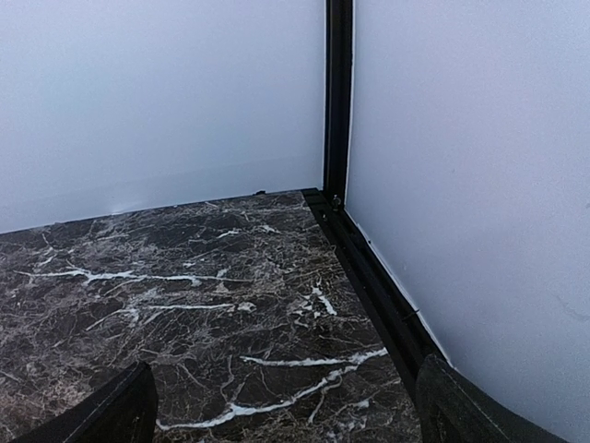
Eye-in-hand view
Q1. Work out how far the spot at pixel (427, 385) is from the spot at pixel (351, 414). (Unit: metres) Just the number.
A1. 0.126

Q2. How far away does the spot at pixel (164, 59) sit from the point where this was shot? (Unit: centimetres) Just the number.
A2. 37.1

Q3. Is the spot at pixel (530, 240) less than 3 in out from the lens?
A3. No.

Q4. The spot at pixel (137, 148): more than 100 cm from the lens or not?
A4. No.

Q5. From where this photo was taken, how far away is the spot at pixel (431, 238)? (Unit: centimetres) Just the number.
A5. 28.6

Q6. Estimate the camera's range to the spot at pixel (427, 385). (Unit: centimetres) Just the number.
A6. 9.0

